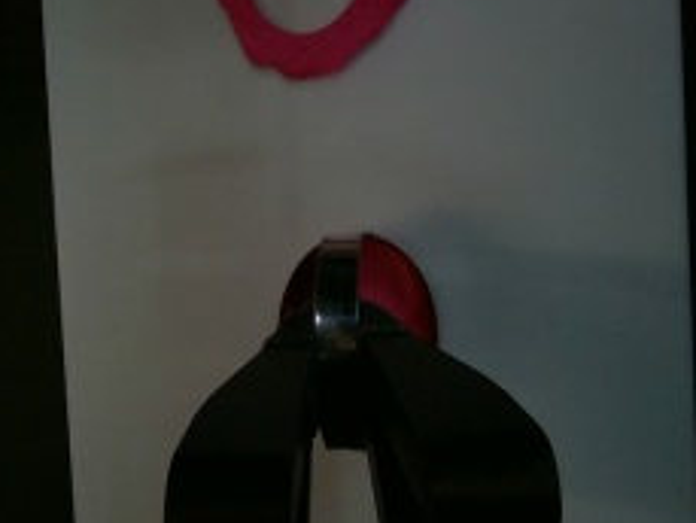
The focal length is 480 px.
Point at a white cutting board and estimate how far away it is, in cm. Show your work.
Location: (515, 129)
Endpoints: (59, 229), (685, 217)
Size in pixels = sqrt((685 - 59)**2 + (229 - 217)**2) = 626 px
Physical size ~ 27.3 cm
Distance from the camera = focal length * physical size / size in pixels = 480 * 27.3 / 626 = 20.9 cm
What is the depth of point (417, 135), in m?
0.20
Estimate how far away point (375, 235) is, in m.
0.20
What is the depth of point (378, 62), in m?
0.20
